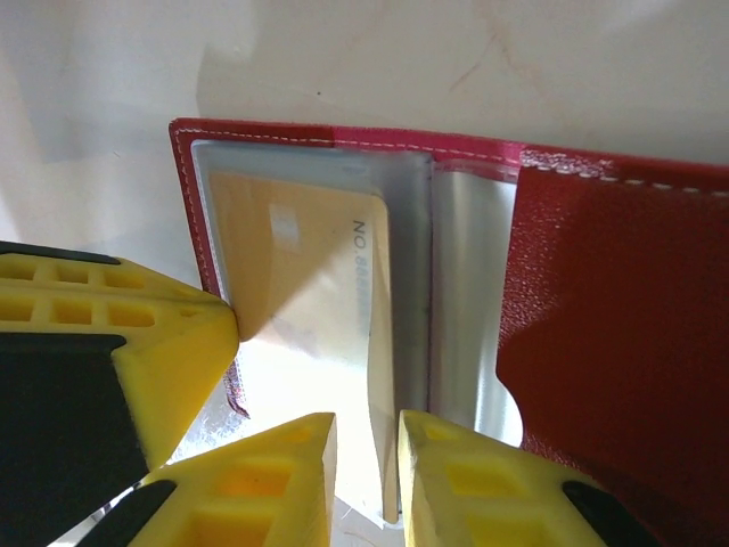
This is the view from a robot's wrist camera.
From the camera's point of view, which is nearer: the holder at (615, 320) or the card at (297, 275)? the holder
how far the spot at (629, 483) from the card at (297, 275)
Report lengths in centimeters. 7.4 centimeters
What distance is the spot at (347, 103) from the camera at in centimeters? 9.0 centimeters
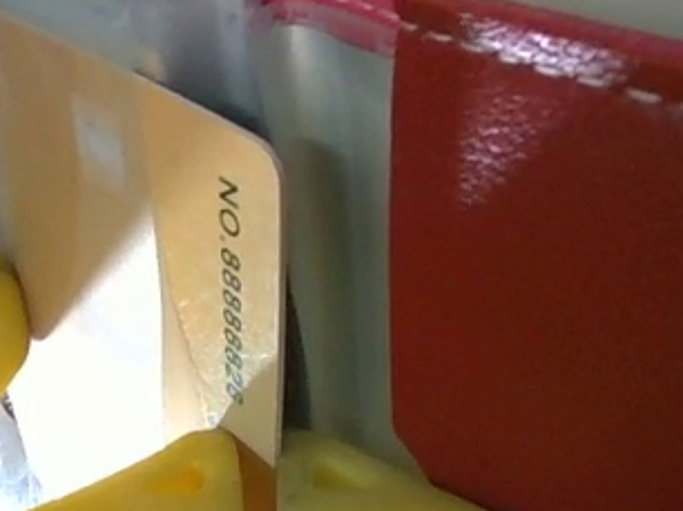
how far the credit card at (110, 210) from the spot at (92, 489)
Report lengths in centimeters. 3.1 centimeters
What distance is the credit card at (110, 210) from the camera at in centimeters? 9.5 centimeters
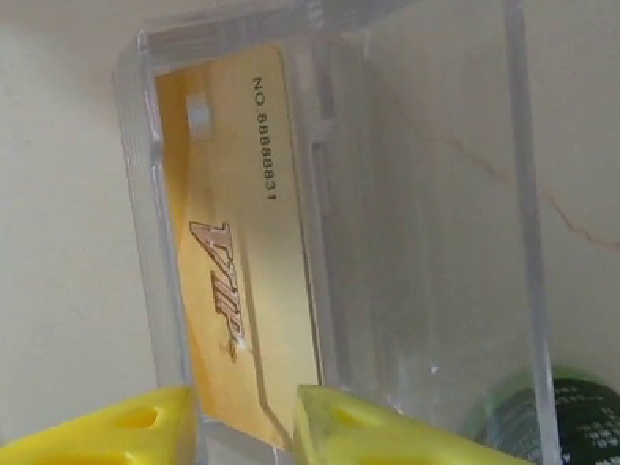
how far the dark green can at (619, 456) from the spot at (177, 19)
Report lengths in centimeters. 14.0 centimeters
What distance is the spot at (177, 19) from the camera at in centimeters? 15.7 centimeters
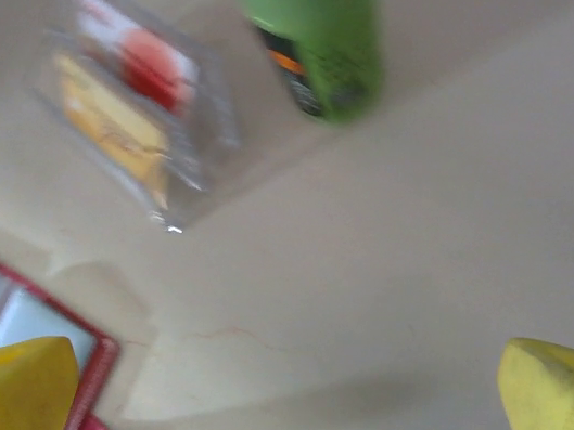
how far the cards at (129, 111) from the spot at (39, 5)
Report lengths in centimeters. 16.9 centimeters
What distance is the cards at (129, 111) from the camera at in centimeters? 20.1 centimeters
